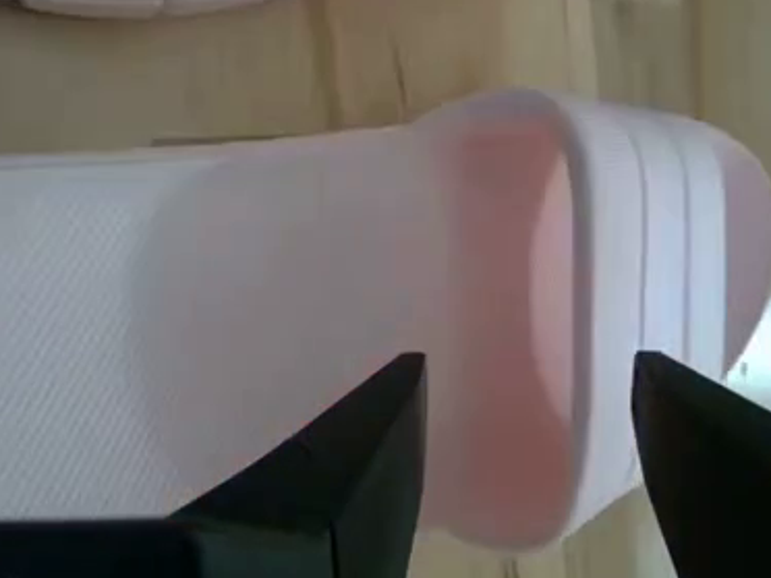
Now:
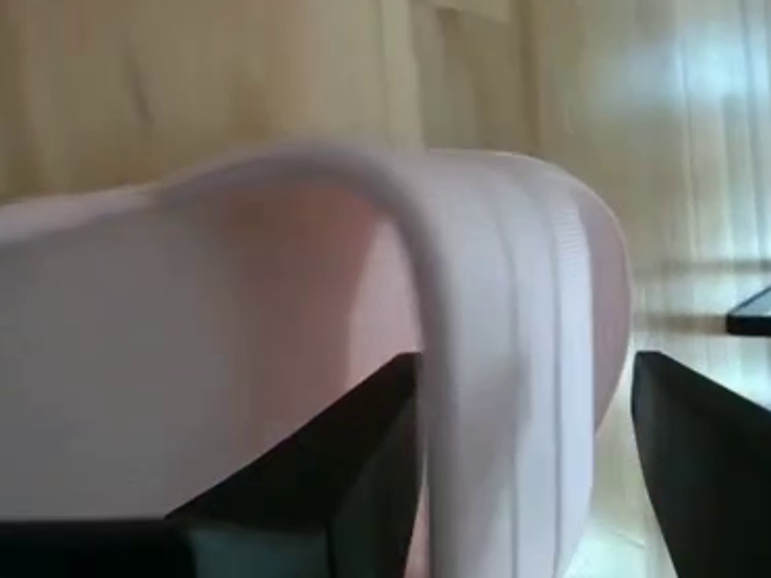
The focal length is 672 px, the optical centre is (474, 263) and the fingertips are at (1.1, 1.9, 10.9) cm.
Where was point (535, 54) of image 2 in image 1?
[704, 35]
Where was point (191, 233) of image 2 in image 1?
[425, 166]
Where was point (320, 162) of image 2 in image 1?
[518, 103]
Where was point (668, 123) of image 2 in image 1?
out of view
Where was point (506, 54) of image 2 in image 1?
[677, 35]
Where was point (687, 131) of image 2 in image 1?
out of view
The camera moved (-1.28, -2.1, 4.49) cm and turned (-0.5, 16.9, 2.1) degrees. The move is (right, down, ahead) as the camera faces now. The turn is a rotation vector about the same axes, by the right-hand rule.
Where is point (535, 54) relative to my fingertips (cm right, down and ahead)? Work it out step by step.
Match in image 1: (704, 35)
Lens distortion: small
With the camera's turn undone = (704, 35) rotated by (0.5, -16.9, -2.1) degrees = (490, 36)
Parallax in x = 490 - 535 = -45 px
Pixels from centre = 490 - 474 = 16 px
Depth = (focal length × move right - pixels from centre × move ahead) / parallax = (672 × (-1.28) - 16 × 4.49) / (-45) = (-860.16 - 71.84) / (-45) = -932 / (-45) = 20.7 cm
Right of the camera = (x - centre x) × depth / focal length = (535 - 474) × 20.7 / 672 = 1.9 cm
Down from the camera = (y - centre y) × depth / focal length = (54 - 263) × 20.7 / 672 = -6.4 cm
Offset = (right, down, depth) - fingertips = (1.9, -6.4, 20.7) - (1.1, 1.9, 10.9) = (0.8, -8.3, 9.8) cm
Between the fingers? no
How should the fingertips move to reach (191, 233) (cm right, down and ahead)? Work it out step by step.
Match in image 1: (425, 166)
Lens distortion: small
With the camera's turn undone = (425, 166) rotated by (0.5, -16.9, -2.1) degrees = (211, 159)
Parallax in y = 159 - 233 = -74 px
Pixels from centre = 159 - 263 = -104 px
Depth = (focal length × move down - pixels from centre × move ahead) / parallax = (672 × (-2.1) - (-104) × 4.49) / (-74) = (-1411.2 - (-466.96)) / (-74) = -944.24 / (-74) = 12.8 cm
Right of the camera = (x - centre x) × depth / focal length = (191 - 474) × 12.8 / 672 = -5.4 cm
Down from the camera = (y - centre y) × depth / focal length = (233 - 263) × 12.8 / 672 = -0.6 cm
Offset = (right, down, depth) - fingertips = (-5.4, -0.6, 12.8) - (1.1, 1.9, 10.9) = (-6.5, -2.5, 1.9) cm
Between the fingers? no
